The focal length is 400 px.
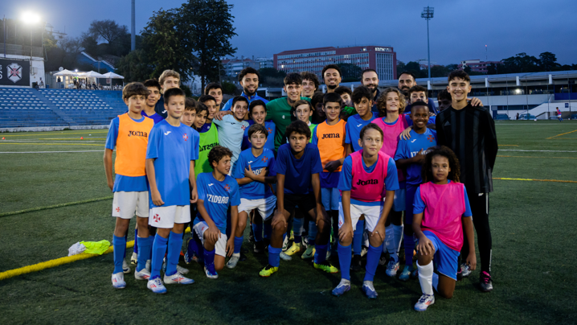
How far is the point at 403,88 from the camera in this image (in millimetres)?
5688

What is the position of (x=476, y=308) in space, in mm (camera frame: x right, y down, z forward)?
(1418, 1102, 3057)

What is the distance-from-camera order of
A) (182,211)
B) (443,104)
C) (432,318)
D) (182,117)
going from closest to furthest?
1. (432,318)
2. (182,211)
3. (182,117)
4. (443,104)

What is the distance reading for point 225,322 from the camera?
2867 millimetres

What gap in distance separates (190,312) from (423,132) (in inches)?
103

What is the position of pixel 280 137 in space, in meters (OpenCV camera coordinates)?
(-0.09, -0.30, 5.02)

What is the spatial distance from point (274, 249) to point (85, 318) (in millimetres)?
1668

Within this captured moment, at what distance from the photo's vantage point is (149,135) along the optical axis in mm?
3520

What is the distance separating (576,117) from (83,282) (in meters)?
57.9

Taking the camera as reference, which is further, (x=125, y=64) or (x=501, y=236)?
(x=125, y=64)

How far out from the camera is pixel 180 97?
356cm

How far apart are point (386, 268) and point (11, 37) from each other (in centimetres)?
5748

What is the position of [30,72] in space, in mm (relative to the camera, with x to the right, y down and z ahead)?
(-27218, -9439, 42625)

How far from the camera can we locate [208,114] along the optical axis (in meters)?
4.73

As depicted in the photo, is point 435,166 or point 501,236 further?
point 501,236

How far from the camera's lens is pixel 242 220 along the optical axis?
421 cm

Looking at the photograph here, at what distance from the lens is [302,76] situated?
552cm

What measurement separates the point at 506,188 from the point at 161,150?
261 inches

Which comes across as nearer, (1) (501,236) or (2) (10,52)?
(1) (501,236)

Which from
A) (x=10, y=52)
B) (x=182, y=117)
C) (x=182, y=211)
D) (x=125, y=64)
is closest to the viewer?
(x=182, y=211)

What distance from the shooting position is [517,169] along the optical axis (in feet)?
32.4

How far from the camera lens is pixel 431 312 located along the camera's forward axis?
3.00 metres

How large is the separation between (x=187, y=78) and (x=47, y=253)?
1817 inches
